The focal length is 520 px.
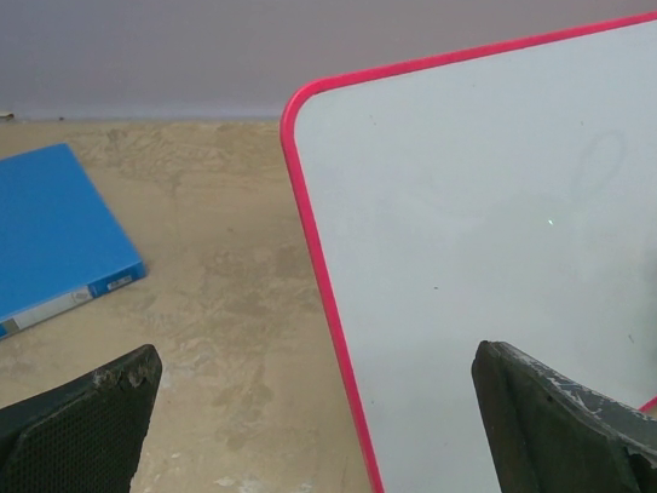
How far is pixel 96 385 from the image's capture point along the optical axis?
108 millimetres

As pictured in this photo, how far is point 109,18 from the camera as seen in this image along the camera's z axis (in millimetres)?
579

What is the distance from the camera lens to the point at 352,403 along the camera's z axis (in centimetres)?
27.9

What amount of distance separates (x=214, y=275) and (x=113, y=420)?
1.275 ft

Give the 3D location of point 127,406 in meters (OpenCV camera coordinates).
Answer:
(-0.047, 0.037, 0.121)

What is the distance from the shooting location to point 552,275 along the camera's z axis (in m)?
0.335

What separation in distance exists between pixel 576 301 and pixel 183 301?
328 mm

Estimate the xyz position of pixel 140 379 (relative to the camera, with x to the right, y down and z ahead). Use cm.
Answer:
(-4.7, 3.3, 13.0)

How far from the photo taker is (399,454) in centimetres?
29.6

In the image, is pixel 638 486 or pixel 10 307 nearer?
pixel 638 486

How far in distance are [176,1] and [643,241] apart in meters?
0.512

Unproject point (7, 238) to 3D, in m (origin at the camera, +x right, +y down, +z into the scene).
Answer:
(-0.295, -0.007, 0.492)

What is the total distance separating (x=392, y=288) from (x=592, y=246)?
0.536ft

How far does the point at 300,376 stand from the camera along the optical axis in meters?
0.433

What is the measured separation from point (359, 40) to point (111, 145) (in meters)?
0.314

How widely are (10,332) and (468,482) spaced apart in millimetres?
379

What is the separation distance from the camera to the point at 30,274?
46.2cm

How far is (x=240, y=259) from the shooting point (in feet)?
1.682

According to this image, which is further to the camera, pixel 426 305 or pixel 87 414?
pixel 426 305

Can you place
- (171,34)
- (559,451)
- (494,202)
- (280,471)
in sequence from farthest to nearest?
(171,34), (280,471), (494,202), (559,451)

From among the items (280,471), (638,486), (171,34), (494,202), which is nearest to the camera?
(638,486)

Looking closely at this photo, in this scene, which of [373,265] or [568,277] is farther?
[568,277]

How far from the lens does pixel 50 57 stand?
60.3 cm
